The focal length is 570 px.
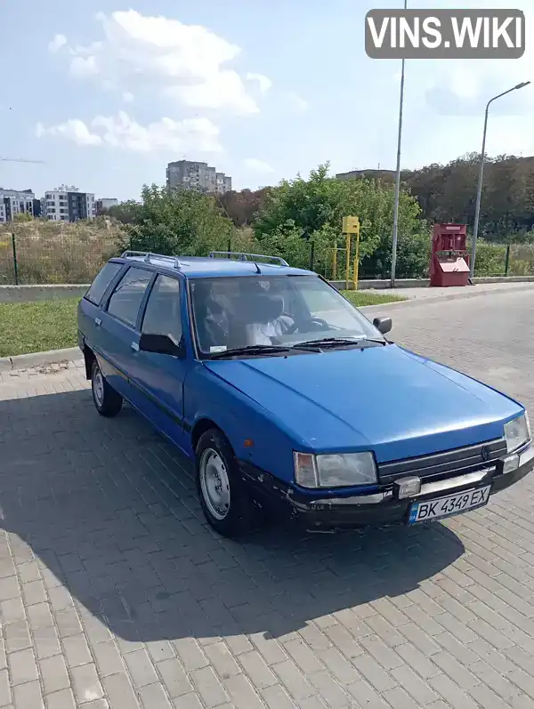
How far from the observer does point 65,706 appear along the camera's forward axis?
7.91 feet

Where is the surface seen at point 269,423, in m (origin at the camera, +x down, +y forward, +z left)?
(0.38, 3.13, -0.01)

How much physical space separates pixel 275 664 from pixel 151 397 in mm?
2464

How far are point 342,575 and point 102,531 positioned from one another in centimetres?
162

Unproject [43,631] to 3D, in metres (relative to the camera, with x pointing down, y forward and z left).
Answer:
(1.39, 2.89, 1.13)

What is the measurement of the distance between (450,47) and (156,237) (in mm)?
9935

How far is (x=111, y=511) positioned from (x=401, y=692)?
2377mm

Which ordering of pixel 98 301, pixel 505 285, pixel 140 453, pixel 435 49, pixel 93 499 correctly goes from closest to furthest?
1. pixel 93 499
2. pixel 140 453
3. pixel 98 301
4. pixel 435 49
5. pixel 505 285

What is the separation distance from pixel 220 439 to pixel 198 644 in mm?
1162

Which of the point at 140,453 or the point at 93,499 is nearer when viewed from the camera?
the point at 93,499

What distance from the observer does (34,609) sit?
3057mm

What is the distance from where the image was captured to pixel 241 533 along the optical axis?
363 cm

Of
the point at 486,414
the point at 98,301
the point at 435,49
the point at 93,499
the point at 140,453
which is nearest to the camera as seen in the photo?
the point at 486,414

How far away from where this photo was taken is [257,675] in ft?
8.51

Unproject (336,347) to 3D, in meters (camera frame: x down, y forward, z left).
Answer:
(-0.05, 4.26, -0.52)

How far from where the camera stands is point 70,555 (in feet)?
11.7

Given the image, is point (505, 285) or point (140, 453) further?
point (505, 285)

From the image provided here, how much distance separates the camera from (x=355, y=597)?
125 inches

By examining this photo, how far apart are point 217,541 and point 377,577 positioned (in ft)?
3.41

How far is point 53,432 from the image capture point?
18.7ft

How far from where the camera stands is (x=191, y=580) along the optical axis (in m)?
3.29

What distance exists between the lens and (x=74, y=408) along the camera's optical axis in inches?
255

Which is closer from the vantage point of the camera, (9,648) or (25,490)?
(9,648)
